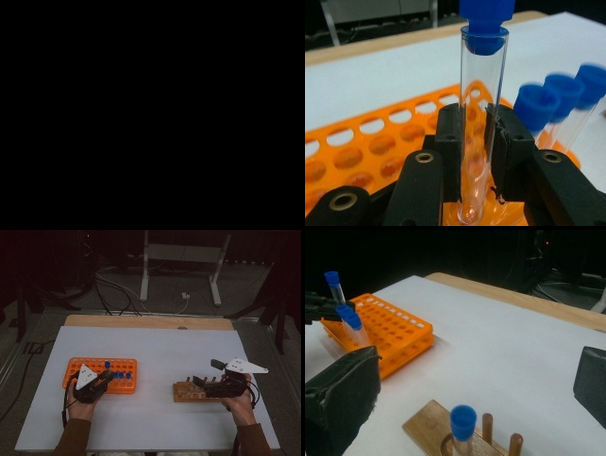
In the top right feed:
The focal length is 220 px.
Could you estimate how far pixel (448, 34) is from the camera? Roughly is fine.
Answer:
Approximately 48 centimetres
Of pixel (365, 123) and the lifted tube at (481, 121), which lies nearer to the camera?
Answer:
The lifted tube at (481, 121)
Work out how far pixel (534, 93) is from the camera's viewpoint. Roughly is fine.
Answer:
Approximately 8 centimetres
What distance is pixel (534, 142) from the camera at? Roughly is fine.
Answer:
Approximately 7 centimetres
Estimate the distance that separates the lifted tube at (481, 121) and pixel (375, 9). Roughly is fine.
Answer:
Approximately 173 centimetres
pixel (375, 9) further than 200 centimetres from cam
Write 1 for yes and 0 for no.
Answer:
0
